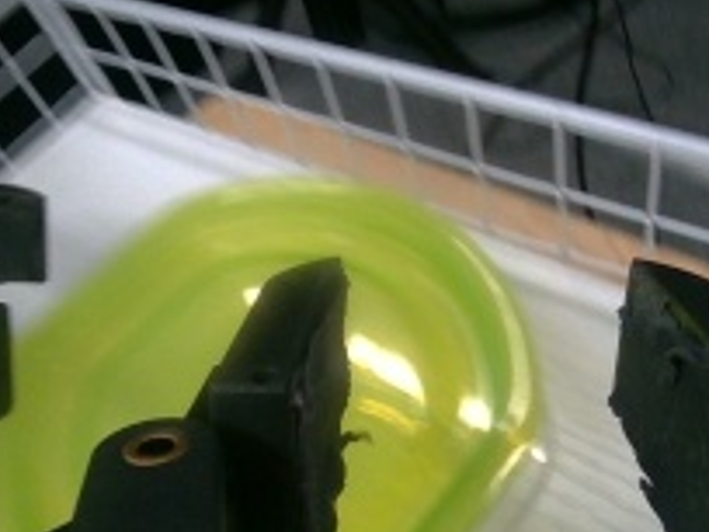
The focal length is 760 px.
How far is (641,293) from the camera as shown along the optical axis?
0.316 ft

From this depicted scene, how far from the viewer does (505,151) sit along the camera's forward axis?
4.582 ft

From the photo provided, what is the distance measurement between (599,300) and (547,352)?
22 mm

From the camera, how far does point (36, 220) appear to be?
0.180 metres

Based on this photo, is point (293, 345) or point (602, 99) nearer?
point (293, 345)

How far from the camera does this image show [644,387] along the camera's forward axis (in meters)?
0.093

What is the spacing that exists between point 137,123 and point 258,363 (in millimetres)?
257

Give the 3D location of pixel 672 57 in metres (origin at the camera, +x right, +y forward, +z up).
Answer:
(0.659, 1.528, 0.431)

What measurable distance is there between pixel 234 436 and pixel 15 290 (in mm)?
220

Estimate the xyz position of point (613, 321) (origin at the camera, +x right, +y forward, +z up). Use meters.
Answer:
(0.072, 0.203, -0.015)

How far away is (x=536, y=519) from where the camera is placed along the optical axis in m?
0.176

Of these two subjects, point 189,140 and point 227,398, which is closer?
point 227,398

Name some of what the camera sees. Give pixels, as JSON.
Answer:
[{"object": "lime-green lid", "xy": [418, 457]}, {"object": "white wire basket", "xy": [578, 147]}]

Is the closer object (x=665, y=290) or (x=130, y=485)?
(x=130, y=485)

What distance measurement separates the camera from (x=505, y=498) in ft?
0.593

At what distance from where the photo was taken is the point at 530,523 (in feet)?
0.576

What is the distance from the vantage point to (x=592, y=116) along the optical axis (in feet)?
0.595

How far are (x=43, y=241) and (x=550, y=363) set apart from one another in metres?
0.131
